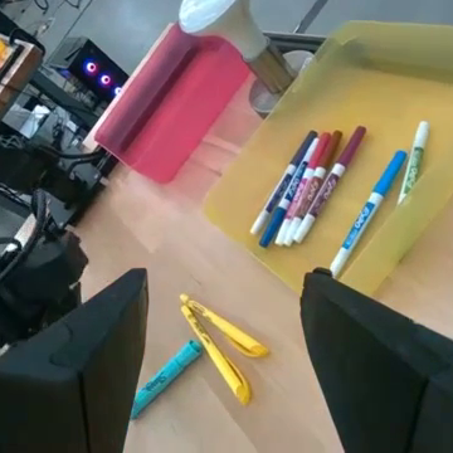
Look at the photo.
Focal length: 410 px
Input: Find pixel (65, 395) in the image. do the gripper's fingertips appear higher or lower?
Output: higher
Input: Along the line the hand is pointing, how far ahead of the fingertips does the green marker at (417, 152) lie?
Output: 0.264 m
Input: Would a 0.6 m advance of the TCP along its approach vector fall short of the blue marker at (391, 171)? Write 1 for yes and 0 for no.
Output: 0
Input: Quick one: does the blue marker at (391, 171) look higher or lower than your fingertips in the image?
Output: higher
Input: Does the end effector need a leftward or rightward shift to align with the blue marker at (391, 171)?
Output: right
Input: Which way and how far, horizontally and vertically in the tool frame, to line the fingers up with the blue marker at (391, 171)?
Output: 0.177 m right, 0.026 m down
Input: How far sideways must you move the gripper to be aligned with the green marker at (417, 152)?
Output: 0.196 m right
